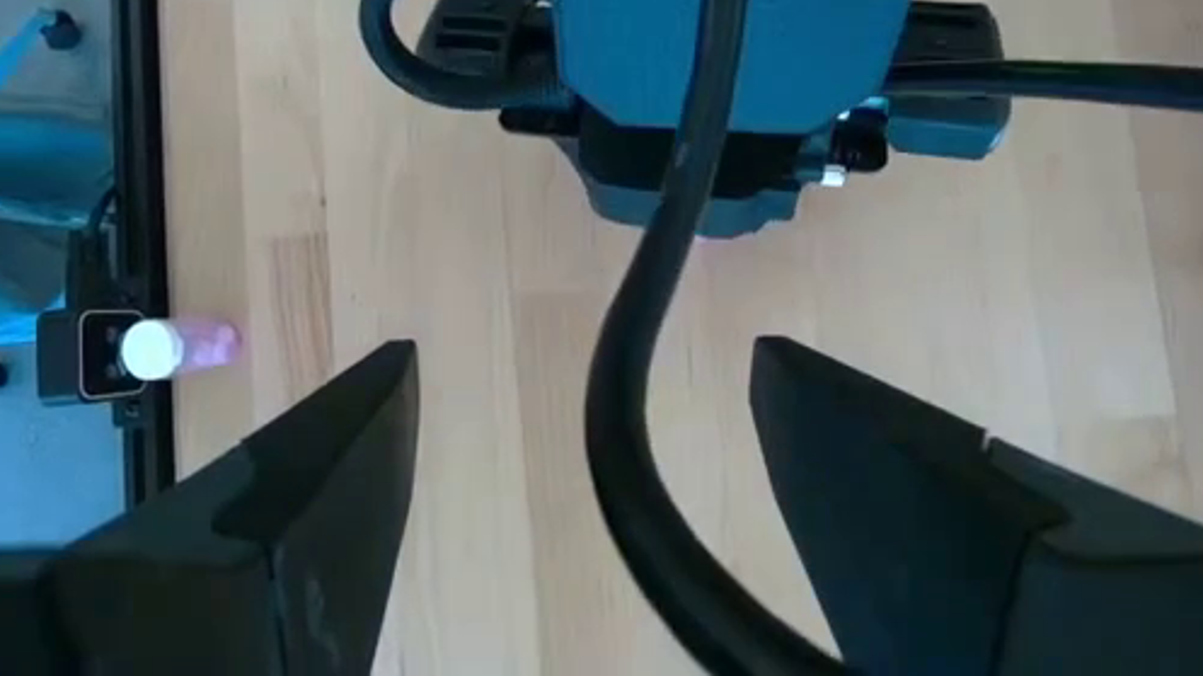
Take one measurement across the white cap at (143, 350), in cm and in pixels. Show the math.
Physical size ~ 3.0 cm
Edge pixels: (119, 350), (182, 350)
Size in the image = 182 - 119 = 63 px
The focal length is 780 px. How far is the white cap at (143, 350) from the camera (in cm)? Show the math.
Distance = focal length * physical size / size in the image = 780 * 3.0 / 63 = 37.1 cm
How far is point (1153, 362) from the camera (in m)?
0.33
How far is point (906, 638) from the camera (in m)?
0.07
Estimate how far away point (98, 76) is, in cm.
137.6
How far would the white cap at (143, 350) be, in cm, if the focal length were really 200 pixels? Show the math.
Distance = focal length * physical size / size in the image = 200 * 3.0 / 63 = 9.5 cm
